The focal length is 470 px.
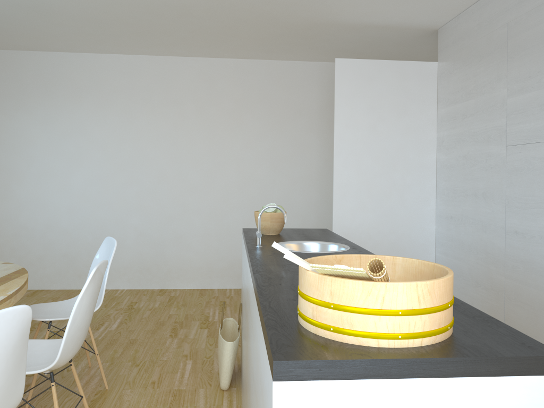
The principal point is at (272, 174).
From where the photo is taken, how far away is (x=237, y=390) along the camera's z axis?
288 centimetres

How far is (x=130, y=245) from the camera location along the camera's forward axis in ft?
17.8

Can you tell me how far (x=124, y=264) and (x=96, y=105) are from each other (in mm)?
1857

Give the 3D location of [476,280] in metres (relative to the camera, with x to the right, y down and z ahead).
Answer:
(1.57, 0.81, 3.60)

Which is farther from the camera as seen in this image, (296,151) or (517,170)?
(296,151)

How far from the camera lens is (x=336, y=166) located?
4253mm

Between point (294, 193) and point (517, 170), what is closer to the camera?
point (517, 170)

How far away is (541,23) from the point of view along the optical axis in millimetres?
2890

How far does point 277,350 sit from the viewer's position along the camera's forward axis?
37.9 inches

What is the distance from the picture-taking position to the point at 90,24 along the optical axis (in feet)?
14.3

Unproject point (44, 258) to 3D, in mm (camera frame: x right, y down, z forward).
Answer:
(-2579, 959, 5327)

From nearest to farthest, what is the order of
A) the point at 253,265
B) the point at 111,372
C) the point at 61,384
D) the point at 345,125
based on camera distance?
the point at 253,265 → the point at 61,384 → the point at 111,372 → the point at 345,125

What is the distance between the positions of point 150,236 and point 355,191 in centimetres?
252

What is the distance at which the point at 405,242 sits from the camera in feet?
14.1

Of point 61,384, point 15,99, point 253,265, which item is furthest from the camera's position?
point 15,99

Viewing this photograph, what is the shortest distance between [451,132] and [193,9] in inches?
95.7

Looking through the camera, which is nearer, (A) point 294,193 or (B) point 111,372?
(B) point 111,372

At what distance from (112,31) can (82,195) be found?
192 cm

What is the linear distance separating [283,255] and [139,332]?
2.30 metres

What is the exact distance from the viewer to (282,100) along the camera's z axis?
18.3 feet

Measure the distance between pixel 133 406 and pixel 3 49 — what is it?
4.39m

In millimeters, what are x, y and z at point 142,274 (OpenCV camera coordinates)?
(-1498, 1154, 5422)

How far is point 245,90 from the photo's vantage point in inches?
218
